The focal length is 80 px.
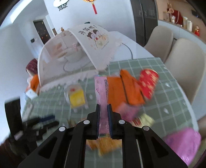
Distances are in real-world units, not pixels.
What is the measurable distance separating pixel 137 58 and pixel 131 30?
5.754 feet

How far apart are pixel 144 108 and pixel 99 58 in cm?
30.2

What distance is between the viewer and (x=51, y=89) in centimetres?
37.6

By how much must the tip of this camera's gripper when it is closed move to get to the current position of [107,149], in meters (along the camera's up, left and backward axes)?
(-0.103, -0.008, -0.011)

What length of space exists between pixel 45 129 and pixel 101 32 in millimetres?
559

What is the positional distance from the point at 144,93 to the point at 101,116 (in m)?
0.14

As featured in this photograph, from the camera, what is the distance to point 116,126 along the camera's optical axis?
0.07 m

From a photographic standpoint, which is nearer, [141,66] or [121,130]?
[121,130]

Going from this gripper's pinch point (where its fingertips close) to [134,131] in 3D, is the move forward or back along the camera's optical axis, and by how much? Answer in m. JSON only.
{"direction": "back", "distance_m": 0.067}

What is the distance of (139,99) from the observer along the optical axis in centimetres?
18.6

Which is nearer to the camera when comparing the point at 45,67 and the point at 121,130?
the point at 121,130

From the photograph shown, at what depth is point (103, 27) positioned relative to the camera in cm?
145.3

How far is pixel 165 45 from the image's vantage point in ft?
1.85

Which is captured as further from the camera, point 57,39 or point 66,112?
point 57,39

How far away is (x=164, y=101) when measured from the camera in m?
0.20

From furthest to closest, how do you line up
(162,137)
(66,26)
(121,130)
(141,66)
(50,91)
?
(66,26) → (50,91) → (141,66) → (162,137) → (121,130)

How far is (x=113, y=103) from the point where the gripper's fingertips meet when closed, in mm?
85

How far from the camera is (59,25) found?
1.24 metres

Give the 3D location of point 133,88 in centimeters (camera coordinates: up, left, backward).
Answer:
(-0.4, -8.2, -20.7)

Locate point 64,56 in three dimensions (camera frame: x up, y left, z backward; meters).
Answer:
(0.215, 0.280, -0.493)

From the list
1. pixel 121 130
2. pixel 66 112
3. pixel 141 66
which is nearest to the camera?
pixel 121 130

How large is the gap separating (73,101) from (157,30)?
1.12m

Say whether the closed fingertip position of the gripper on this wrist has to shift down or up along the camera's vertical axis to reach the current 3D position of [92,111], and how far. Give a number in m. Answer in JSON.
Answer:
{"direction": "down", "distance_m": 0.043}

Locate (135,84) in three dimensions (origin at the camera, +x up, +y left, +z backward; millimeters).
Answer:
(6, -91, -211)

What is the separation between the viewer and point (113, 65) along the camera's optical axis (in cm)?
37.1

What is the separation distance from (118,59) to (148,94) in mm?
266

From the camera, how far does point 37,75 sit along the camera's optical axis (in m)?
0.42
